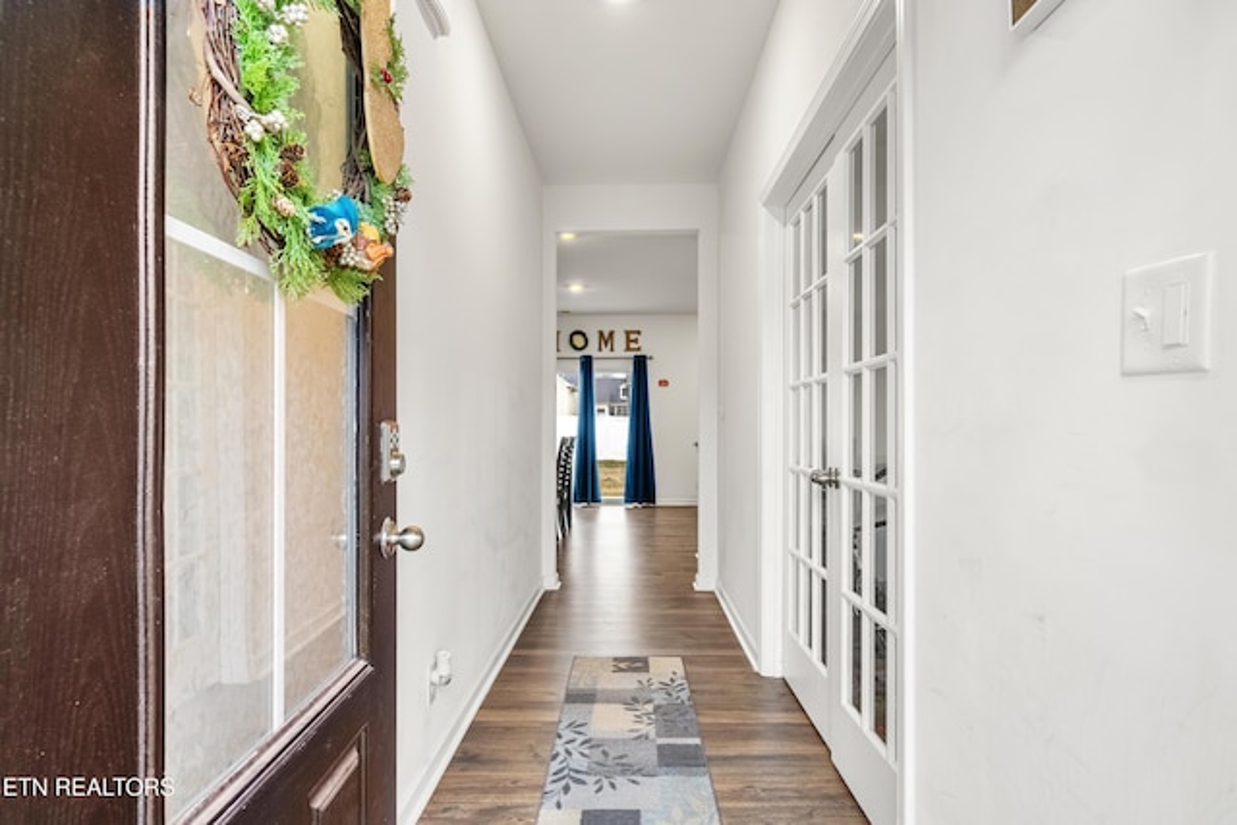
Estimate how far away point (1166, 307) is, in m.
0.67
